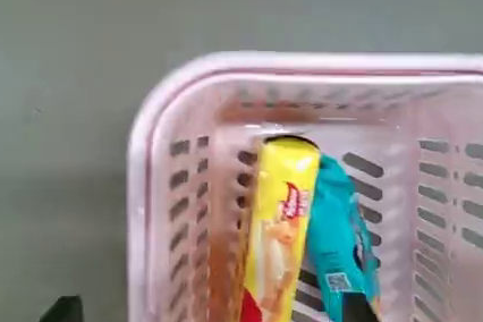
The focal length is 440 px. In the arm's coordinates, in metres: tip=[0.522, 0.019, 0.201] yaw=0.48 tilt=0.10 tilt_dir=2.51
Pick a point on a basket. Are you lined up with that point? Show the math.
Basket: at (457, 146)
Spot straight below the gripper: (241, 205)
Offset right in the picture ≈ 0.135 m
Offset up in the picture ≈ 0.048 m
Picture right, in the arm's axes = (cos(yaw), sin(yaw)) = (cos(0.48), sin(0.48)) = (0.887, 0.462)
Picture up, in the arm's axes = (-sin(yaw), cos(yaw)) = (-0.462, 0.887)
Move = offset right × picture right + offset up × picture up = 0.135 × (0.887, 0.462) + 0.048 × (-0.462, 0.887) = (0.098, 0.105) m
New position = tip + move = (0.522, 0.019) + (0.098, 0.105) = (0.620, 0.124) m
Distance to move = √(0.098² + 0.105²) = 0.144 m
Lined up (within 0.02 m)? 0.144 ≥ 0.02, so no
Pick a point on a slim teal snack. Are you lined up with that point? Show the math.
Slim teal snack: at (336, 227)
Spot straight below the gripper: (241, 205)
Offset right in the picture ≈ 0.067 m
Offset up in the picture ≈ -0.008 m
Picture right, in the arm's axes = (cos(yaw), sin(yaw)) = (cos(0.48), sin(0.48)) = (0.887, 0.462)
Picture up, in the arm's axes = (-sin(yaw), cos(yaw)) = (-0.462, 0.887)
Move = offset right × picture right + offset up × picture up = 0.067 × (0.887, 0.462) + (-0.008) × (-0.462, 0.887) = (0.063, 0.024) m
New position = tip + move = (0.522, 0.019) + (0.063, 0.024) = (0.585, 0.043) m
Distance to move = √(0.063² + 0.024²) = 0.067 m
Lined up (within 0.02 m)? 0.067 ≥ 0.02, so no
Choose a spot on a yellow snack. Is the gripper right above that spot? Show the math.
Yellow snack: at (288, 164)
Spot straight below the gripper: (241, 205)
Offset right in the picture ≈ 0.031 m
Offset up in the picture ≈ 0.039 m
Picture right, in the arm's axes = (cos(yaw), sin(yaw)) = (cos(0.48), sin(0.48)) = (0.887, 0.462)
Picture up, in the arm's axes = (-sin(yaw), cos(yaw)) = (-0.462, 0.887)
Move = offset right × picture right + offset up × picture up = 0.031 × (0.887, 0.462) + 0.039 × (-0.462, 0.887) = (0.009, 0.049) m
New position = tip + move = (0.522, 0.019) + (0.009, 0.049) = (0.531, 0.068) m
Distance to move = √(0.009² + 0.049²) = 0.050 m
Lined up (within 0.02 m)? 0.050 ≥ 0.02, so no
